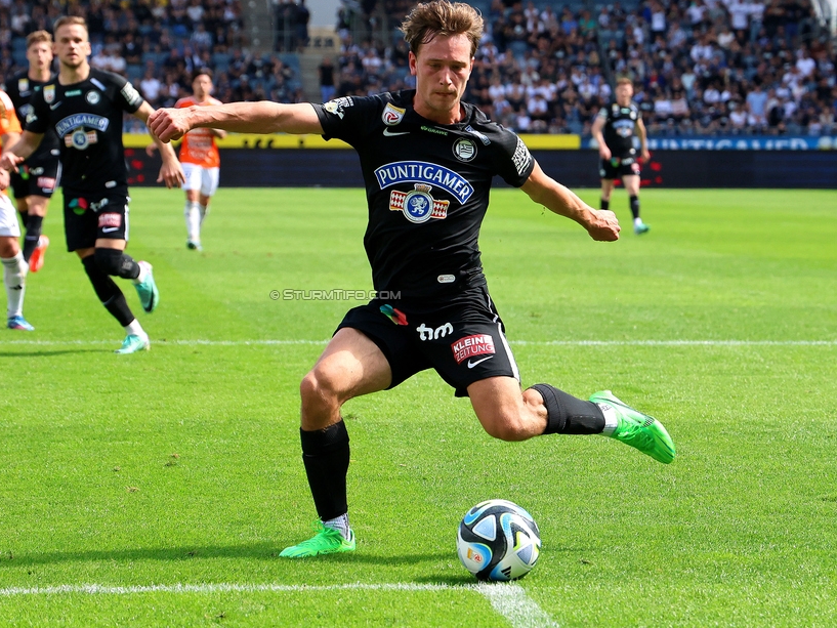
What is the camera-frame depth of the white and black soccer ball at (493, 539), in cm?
811.7
